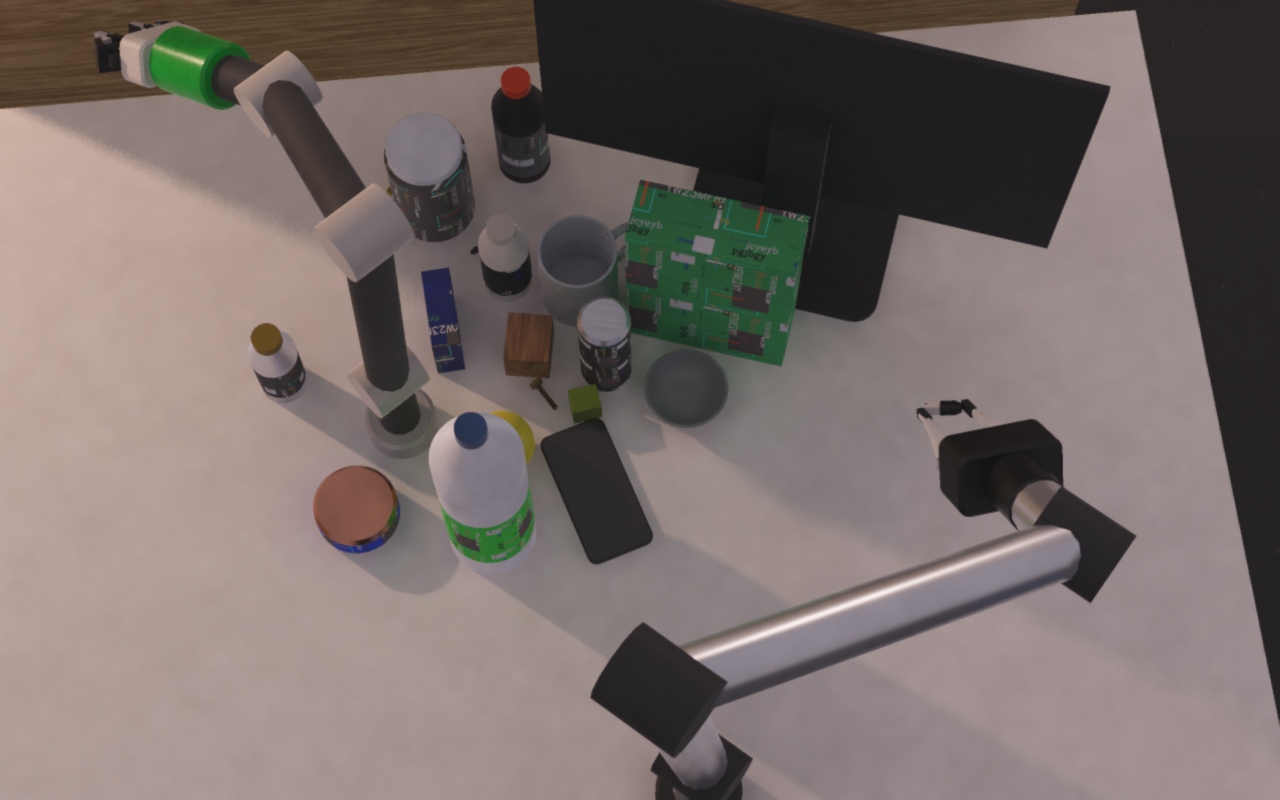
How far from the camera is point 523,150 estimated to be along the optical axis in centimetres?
233.6

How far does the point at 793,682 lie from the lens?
7.260 ft

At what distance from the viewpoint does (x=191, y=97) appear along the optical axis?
2.092 m

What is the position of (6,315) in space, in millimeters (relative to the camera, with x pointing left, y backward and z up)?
(668, -2356, 89)

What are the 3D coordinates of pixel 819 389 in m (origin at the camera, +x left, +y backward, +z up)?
(-0.187, -2.323, 0.011)

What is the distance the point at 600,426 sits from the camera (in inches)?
90.58

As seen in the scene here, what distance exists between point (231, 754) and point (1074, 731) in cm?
82.7

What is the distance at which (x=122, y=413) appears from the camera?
2.316 meters

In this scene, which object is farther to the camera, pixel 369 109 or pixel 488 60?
pixel 488 60

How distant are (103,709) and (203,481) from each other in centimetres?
25.1

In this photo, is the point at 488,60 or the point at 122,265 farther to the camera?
the point at 488,60

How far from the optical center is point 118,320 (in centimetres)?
235.3

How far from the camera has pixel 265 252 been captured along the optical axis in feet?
7.811

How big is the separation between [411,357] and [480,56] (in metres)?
0.720

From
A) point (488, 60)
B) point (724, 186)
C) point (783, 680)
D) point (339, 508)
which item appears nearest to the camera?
point (783, 680)

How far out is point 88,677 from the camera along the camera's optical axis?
2.217 metres

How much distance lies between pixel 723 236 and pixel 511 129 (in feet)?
0.981
